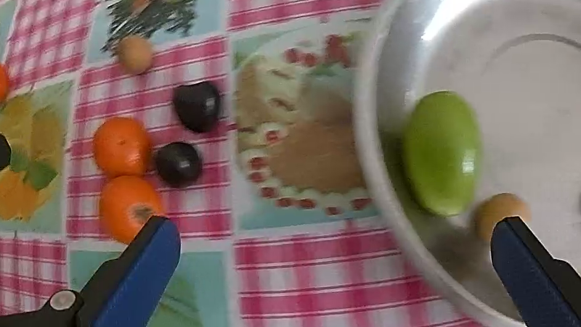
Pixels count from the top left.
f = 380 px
When the green oval fruit located at (442, 140) is moved to the round steel bowl located at (555, 43), does it go right or left in the photo?
Right.
The green oval fruit located at (442, 140) narrower than 1.9 centimeters? Answer yes or no.
No.
To place the round steel bowl located at (555, 43) at the green oval fruit located at (442, 140), would a person move it down or up in the picture?
Down.
